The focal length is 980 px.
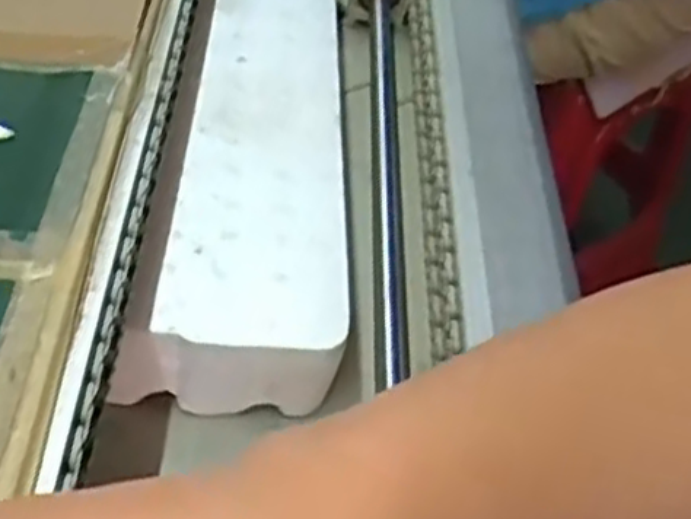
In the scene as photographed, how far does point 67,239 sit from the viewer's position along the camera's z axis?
0.381 meters

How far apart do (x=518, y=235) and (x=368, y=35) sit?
1.105ft

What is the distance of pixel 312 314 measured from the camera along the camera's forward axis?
0.454m

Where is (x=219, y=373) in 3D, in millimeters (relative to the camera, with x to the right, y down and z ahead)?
(-59, 53, 456)

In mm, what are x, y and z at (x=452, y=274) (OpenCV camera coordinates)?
(45, 6, 419)

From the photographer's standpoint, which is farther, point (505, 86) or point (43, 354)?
point (505, 86)

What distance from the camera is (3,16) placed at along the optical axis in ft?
1.718

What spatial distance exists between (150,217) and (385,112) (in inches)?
8.92

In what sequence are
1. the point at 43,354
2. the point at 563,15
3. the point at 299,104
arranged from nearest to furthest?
the point at 43,354
the point at 299,104
the point at 563,15

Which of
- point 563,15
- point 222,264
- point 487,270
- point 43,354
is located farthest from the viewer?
point 563,15

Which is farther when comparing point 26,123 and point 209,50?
point 209,50

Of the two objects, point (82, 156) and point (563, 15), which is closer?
point (82, 156)

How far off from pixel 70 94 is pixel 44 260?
0.379 feet

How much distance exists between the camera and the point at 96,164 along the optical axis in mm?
421

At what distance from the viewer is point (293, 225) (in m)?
0.492

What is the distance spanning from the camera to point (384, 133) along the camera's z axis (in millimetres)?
622

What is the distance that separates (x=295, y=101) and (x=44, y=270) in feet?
0.798

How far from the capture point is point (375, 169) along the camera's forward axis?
59.8cm

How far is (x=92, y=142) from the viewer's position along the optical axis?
428mm

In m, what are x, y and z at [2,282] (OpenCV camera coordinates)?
(-0.130, 0.009, 0.363)

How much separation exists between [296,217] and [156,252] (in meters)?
0.077

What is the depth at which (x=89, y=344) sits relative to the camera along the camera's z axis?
14.27 inches

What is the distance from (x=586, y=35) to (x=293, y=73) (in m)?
0.476
